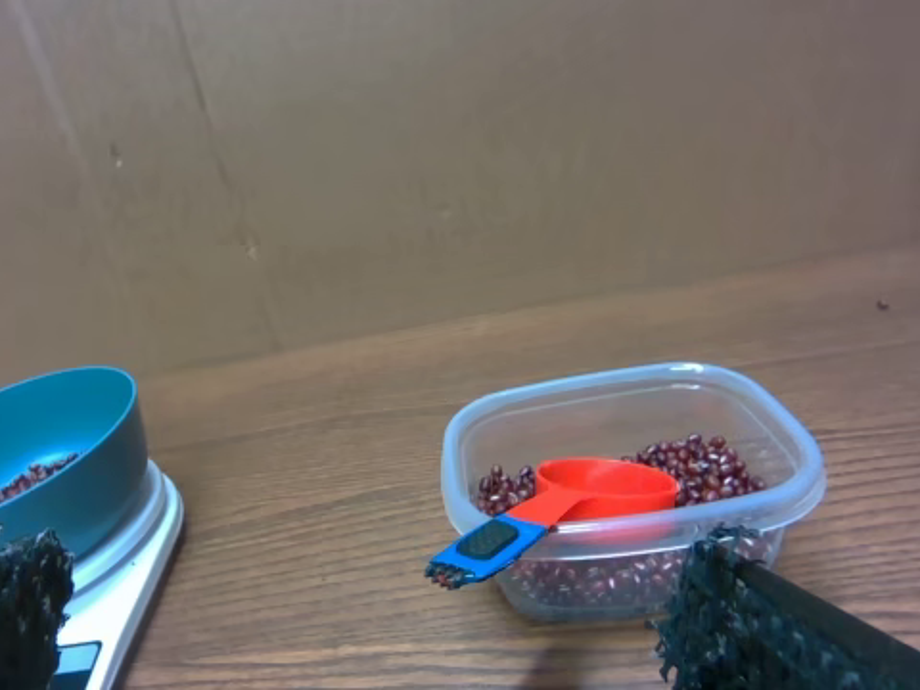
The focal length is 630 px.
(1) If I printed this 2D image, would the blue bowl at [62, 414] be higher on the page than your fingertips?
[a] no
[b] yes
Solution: b
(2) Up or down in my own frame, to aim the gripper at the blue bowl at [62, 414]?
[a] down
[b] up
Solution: a
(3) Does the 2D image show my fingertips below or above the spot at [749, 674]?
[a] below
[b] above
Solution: b
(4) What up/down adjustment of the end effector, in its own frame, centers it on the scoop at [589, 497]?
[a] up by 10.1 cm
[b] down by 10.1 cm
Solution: b
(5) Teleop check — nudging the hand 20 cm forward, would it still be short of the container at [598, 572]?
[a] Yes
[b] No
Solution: b
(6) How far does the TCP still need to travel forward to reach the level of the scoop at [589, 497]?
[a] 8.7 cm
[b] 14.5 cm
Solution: b
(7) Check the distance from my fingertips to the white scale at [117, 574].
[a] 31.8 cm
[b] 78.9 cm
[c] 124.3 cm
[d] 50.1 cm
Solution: a
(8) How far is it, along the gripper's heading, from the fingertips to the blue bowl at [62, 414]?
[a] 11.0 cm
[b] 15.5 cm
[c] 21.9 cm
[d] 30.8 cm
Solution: d
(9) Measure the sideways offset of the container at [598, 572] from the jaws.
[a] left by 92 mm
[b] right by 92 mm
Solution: b
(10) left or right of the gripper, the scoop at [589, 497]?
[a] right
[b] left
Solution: a
